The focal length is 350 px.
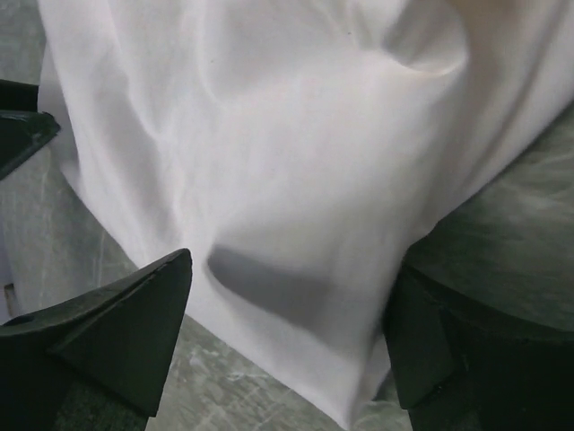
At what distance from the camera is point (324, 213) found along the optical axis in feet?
0.426

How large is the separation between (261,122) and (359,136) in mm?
47

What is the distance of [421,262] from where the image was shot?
141mm

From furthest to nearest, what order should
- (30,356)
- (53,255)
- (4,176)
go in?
(53,255) > (4,176) > (30,356)

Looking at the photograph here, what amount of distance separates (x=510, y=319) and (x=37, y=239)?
22.35 inches

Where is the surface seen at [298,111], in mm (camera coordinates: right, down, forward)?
(2, -39, 135)

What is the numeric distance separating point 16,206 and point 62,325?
1.858 ft

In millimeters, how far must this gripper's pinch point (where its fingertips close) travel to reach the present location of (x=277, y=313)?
26

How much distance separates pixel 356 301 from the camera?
0.433ft

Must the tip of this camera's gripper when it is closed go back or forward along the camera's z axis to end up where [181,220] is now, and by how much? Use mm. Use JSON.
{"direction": "forward", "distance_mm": 44}

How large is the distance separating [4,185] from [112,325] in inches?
23.44

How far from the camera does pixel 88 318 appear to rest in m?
0.079

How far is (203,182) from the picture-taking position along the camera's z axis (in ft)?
0.580

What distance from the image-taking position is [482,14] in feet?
0.354

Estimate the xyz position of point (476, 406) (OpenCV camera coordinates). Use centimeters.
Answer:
(3.6, 3.8, 6.8)

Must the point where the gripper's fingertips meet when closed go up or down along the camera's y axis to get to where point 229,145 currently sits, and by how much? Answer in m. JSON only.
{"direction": "up", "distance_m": 0.049}

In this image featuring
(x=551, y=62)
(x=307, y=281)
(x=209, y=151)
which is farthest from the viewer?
(x=209, y=151)

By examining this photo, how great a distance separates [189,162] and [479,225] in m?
0.136

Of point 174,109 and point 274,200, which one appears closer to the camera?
point 274,200

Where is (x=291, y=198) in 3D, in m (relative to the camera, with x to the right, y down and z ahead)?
(-0.001, -0.006, 0.139)

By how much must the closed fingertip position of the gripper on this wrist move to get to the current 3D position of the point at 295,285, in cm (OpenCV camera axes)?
(0.6, 1.1, -0.4)

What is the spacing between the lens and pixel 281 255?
0.479ft

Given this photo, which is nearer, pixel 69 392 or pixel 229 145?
pixel 69 392

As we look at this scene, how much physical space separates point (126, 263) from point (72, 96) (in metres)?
0.151

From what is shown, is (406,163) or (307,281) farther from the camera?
(307,281)

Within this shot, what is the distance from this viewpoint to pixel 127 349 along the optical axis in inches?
3.74

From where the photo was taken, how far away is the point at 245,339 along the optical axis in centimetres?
17.2
